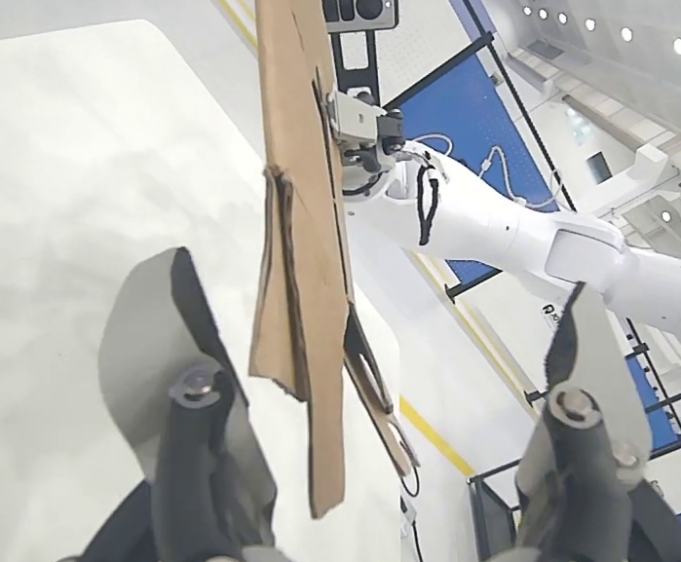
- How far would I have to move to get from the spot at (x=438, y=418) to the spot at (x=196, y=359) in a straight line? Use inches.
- About 94.4 in.
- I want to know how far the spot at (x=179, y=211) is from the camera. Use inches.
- About 18.4 in.
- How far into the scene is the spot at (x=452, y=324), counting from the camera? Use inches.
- About 131.8 in.
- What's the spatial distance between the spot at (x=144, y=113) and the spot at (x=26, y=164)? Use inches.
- About 6.8 in.
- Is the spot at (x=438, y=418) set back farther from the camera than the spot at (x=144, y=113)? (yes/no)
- Yes.
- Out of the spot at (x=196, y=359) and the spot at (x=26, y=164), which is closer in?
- The spot at (x=196, y=359).
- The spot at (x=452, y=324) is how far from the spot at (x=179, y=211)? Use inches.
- About 120.6 in.
